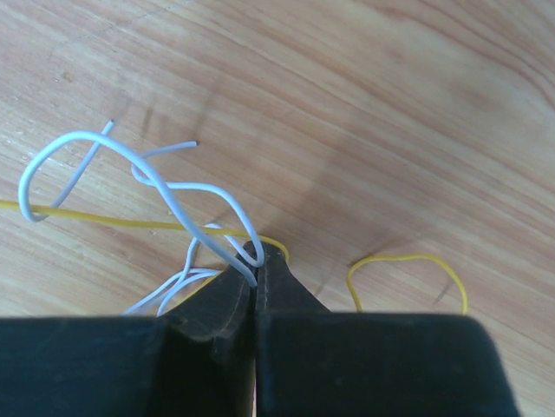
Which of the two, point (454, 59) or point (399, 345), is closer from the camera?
point (399, 345)

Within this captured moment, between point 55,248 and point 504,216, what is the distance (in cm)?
17.3

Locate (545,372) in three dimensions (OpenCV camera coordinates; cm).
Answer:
(11.9, 7.3, 16.5)

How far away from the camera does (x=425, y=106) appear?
4.55 inches

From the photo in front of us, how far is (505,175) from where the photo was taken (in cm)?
12.4

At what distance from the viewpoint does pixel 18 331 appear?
0.107 feet

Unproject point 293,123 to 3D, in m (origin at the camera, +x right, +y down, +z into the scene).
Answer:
(0.005, -0.028, 0.121)

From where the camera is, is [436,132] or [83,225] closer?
[436,132]

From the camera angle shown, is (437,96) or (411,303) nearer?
(437,96)

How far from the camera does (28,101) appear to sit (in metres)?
0.123

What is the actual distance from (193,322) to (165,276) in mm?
90

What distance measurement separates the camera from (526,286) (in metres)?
0.144

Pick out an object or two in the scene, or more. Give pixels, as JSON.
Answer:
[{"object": "yellow cable", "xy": [84, 215]}, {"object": "looped white cable", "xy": [162, 187]}]

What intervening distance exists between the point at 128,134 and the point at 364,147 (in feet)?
0.262

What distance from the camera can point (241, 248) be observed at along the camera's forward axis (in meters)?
0.135

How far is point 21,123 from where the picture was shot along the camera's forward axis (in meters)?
0.127

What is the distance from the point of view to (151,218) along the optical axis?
14.2cm

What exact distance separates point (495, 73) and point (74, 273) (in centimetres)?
17.3
